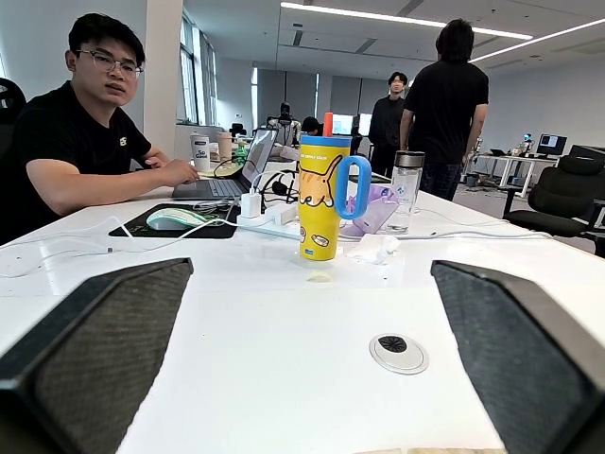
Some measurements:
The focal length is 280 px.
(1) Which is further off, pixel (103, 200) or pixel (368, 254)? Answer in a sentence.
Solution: Of pixel (103, 200) and pixel (368, 254), the more remote from the camera is pixel (103, 200).
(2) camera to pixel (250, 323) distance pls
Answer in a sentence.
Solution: The camera sees pixel (250, 323) at a depth of 13.1 inches.
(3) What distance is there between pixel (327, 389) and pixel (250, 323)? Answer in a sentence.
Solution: From pixel (327, 389) to pixel (250, 323) it is 4.8 inches.
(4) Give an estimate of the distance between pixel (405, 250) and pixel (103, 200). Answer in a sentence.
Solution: Measured in 3D, the distance from pixel (405, 250) to pixel (103, 200) is 30.2 inches.
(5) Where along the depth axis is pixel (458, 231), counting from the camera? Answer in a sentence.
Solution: From the viewpoint of this photo, pixel (458, 231) is 28.1 inches away.
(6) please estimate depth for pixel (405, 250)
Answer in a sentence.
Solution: The estimated depth of pixel (405, 250) from the camera is 23.0 inches.
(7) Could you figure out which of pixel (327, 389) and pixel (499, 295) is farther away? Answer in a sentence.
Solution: In terms of distance to the camera, between pixel (327, 389) and pixel (499, 295) the larger belongs to pixel (327, 389).
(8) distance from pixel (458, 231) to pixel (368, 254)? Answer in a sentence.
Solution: The segment joining pixel (458, 231) and pixel (368, 254) has a length of 12.6 inches.
